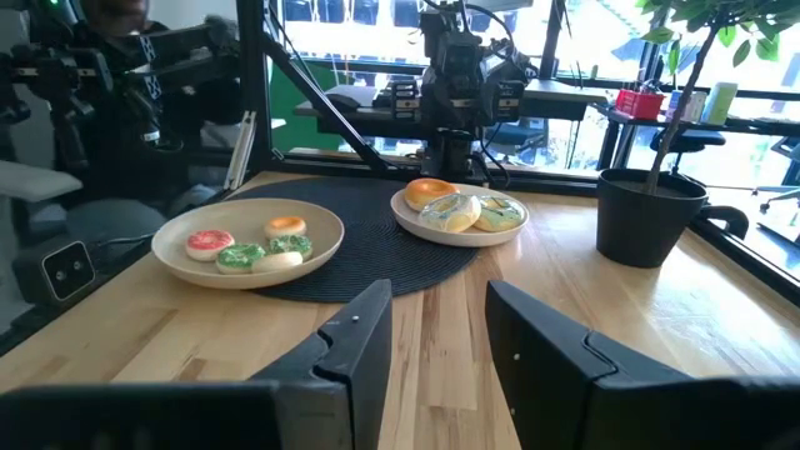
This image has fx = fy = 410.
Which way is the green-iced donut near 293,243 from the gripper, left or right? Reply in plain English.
The green-iced donut near 293,243 lies to the gripper's left.
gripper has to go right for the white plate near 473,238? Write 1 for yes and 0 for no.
1
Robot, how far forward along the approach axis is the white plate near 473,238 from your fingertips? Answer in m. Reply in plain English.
The approach-axis offset between the TCP and the white plate near 473,238 is 0.366 metres.
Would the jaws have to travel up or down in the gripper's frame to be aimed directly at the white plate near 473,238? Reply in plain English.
For pointing at the white plate near 473,238, the required vertical shift in the gripper's frame is down.
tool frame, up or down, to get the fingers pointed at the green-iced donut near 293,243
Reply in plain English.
In the tool frame, the vertical direction toward the green-iced donut near 293,243 is down.
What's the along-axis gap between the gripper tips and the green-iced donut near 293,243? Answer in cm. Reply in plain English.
The along-axis distance from the fingertips to the green-iced donut near 293,243 works out to 31.4 centimetres.
